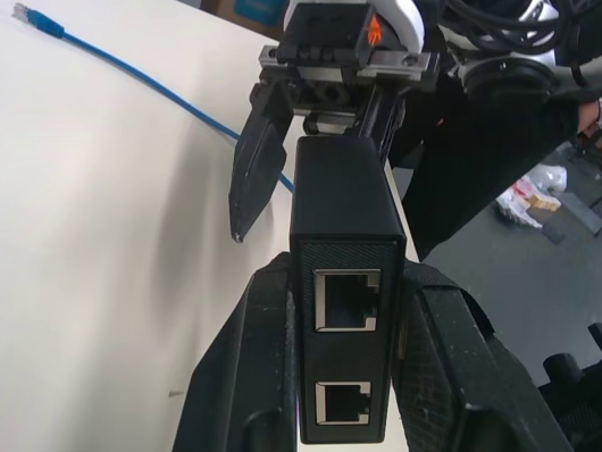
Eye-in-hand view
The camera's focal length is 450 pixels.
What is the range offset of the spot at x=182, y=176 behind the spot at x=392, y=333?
22.4 cm

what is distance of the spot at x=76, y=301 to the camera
21.2 cm

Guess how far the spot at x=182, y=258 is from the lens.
25.6 cm

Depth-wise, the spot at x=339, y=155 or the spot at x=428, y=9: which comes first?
The spot at x=339, y=155

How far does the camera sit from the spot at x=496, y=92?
30.7 cm

